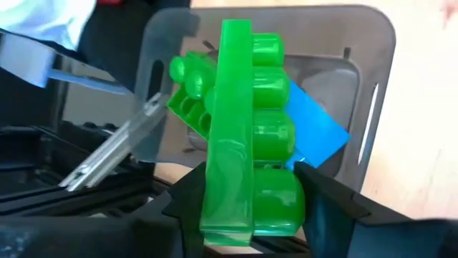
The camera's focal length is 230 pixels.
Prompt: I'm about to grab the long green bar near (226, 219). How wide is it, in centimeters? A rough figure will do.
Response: Around 2 cm across.

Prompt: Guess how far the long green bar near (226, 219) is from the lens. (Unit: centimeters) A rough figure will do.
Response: About 8 cm from the camera.

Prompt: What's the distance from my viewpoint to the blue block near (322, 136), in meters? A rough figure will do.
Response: Around 0.19 m.

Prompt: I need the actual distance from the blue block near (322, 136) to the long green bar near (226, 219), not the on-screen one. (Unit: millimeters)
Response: It's about 132 mm.

